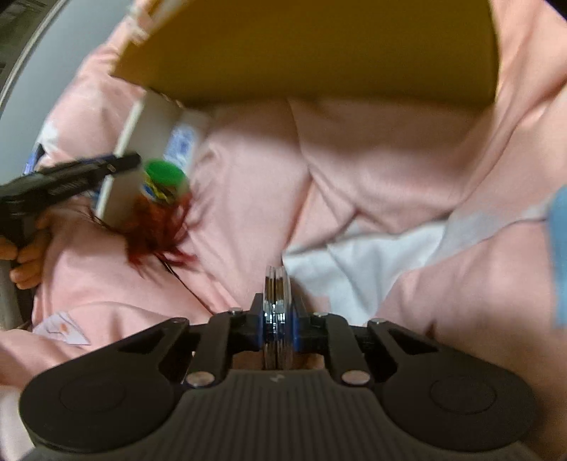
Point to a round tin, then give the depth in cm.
I can't spot any round tin.
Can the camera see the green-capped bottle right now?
yes
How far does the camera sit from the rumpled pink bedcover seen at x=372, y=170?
About 14.7 cm from the camera.
